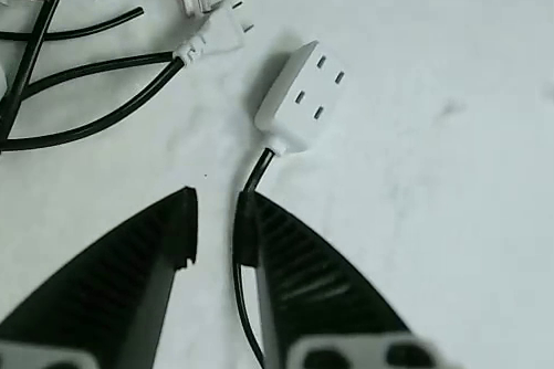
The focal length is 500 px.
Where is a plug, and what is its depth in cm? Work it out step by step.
Location: (296, 111)
Edges: (273, 149), (333, 51)
Apparent size = √((333 − 273)² + (149 − 51)²) = 115 px
Physical size ≈ 5.6 cm
Distance from the camera = focal length × physical size ÷ apparent size = 500 × 5.6 ÷ 115 = 24.3 cm
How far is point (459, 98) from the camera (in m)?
0.29
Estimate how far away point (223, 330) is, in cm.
22.0
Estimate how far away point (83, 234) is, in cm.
20.7
